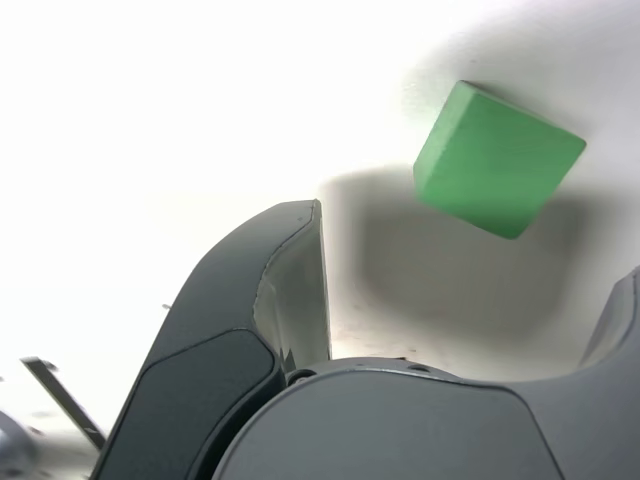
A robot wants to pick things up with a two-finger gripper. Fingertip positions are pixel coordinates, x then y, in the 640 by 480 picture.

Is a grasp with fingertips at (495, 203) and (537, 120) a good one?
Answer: No

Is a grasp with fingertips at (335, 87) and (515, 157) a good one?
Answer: No

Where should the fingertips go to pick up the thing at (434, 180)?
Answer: [[414, 205], [562, 85]]

